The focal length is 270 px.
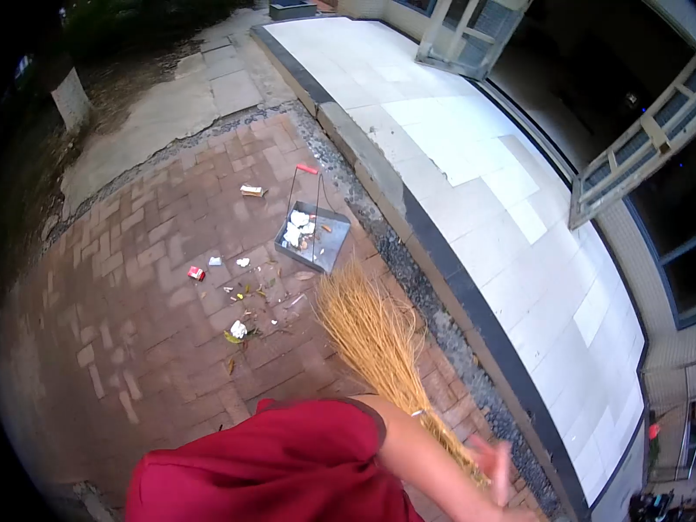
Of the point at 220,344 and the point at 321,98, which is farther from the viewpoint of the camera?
the point at 321,98

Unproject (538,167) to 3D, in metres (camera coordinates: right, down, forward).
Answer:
(1.580, -0.803, 1.740)

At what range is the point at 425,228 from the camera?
1377 millimetres

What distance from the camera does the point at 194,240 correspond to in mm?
1302

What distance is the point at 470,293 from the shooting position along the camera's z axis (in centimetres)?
126.8

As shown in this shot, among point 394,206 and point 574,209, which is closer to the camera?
point 394,206

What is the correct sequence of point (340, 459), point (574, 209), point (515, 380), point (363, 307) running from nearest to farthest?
point (340, 459) → point (363, 307) → point (515, 380) → point (574, 209)

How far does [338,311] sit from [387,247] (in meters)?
0.73

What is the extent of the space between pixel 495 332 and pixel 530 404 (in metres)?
0.51

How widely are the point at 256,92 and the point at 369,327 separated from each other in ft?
7.13

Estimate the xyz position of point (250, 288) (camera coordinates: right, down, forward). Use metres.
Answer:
(-0.491, 0.136, 1.280)

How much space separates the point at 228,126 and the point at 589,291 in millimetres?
3010

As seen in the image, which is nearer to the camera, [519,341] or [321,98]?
[519,341]

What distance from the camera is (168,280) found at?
1.23 meters

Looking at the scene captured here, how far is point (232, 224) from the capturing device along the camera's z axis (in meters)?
1.38

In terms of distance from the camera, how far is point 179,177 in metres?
1.44

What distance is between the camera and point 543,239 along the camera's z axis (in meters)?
1.50

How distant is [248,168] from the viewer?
1.56m

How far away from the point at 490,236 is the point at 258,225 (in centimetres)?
134.0

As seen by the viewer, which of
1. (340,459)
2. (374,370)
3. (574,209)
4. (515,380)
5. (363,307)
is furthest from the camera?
(574,209)

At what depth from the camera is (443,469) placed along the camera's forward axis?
0.731ft

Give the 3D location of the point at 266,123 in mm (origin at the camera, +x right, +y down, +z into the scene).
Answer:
(-627, -1002, 1725)

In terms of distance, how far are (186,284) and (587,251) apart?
2.82 m
